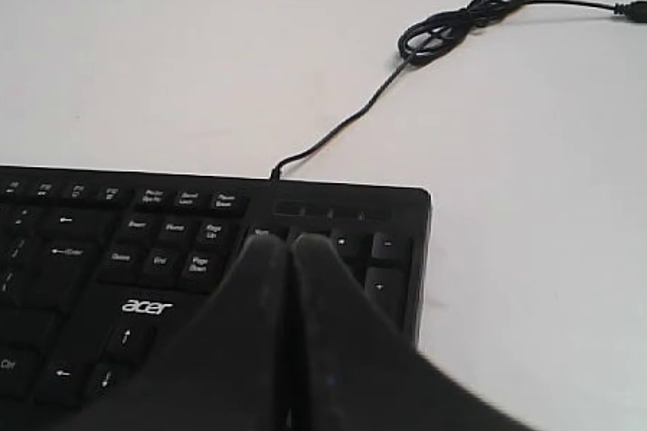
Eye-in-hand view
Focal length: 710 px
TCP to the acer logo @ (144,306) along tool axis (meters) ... 0.161
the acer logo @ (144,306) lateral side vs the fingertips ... left
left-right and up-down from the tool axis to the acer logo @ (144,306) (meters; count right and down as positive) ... (-0.057, 0.107)
